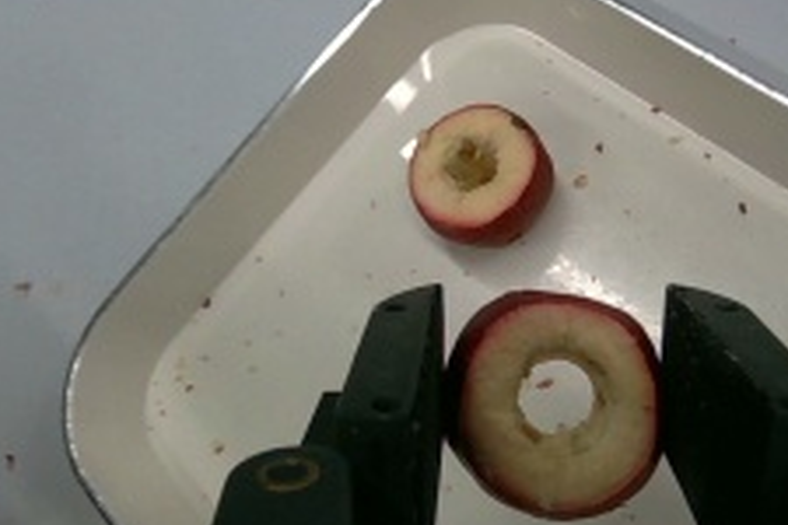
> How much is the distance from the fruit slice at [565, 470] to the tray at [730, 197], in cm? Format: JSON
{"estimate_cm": 9.3}
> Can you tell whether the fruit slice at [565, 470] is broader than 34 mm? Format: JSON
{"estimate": false}
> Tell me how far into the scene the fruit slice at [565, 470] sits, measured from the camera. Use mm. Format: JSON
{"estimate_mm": 80}
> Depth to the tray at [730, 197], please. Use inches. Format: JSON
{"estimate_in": 6.1}
